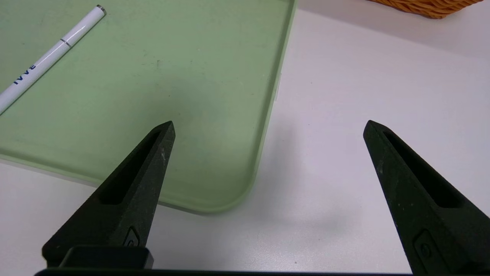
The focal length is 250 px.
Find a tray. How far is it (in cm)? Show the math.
Pixel: (172, 76)
Edge pixels: (7, 106), (272, 106)
Size in pixels = 272 - 7 = 265 px
Physical size ≈ 21.4 cm
Depth = focal length × physical size / size in pixels = 250 × 21.4 / 265 = 20.2 cm
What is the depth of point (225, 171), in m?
0.20
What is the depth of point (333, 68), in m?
0.25
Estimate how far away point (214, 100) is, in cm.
21.8
